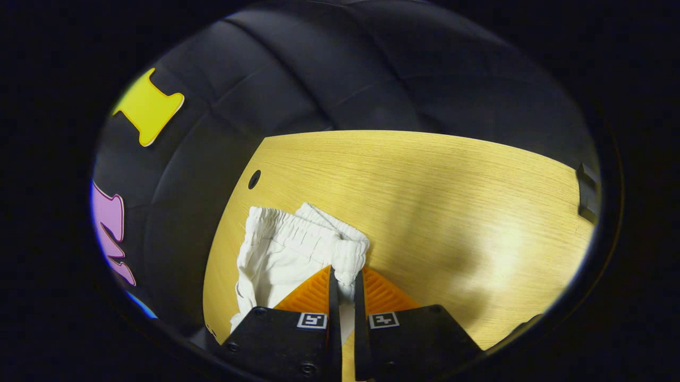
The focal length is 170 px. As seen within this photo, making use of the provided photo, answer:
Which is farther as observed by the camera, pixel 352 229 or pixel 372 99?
pixel 372 99

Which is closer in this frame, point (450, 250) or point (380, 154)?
point (450, 250)

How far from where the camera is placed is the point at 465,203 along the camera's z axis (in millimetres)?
119

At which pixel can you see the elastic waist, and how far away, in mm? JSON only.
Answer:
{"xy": [313, 233], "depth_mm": 172}

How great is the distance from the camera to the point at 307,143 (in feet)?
1.02

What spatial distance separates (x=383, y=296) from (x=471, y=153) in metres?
0.17

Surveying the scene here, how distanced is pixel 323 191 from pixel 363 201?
2.57 inches

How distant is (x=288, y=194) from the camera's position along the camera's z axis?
0.27m

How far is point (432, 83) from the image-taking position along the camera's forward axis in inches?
12.74

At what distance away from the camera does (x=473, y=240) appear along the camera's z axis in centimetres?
10.3

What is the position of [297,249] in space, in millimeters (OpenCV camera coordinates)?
(-47, 66, 172)

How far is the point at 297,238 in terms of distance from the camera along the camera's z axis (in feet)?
0.57

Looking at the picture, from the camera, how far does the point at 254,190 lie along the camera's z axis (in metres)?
0.35

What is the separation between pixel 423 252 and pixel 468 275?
49 mm

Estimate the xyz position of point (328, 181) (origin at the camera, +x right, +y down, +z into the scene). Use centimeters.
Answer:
(-1.8, -2.1, 22.7)

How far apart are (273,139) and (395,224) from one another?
0.44m

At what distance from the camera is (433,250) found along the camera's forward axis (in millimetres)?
120

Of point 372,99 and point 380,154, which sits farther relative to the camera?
point 372,99
